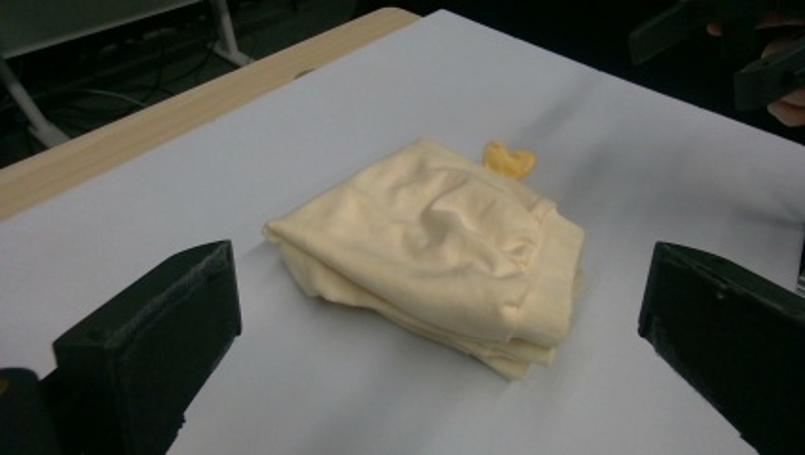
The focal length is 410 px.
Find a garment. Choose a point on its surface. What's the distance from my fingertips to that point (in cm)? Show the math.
Where the fingertips would meet: pixel (437, 255), depth ≈ 11.4 cm
Garment: pixel (441, 247), depth ≈ 25.7 cm
Forward = object depth - fingertip depth = 25.7 - 11.4 = 14.3 cm
Right of the fingertips ≈ 1.4 cm
Down from the fingertips ≈ 0.5 cm
Distance = √(forward² + right² + down²) = √(14.3² + 1.4² + 0.5²) = 14.4 cm
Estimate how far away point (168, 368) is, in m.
0.064
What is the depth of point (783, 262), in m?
0.340
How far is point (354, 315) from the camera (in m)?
0.284
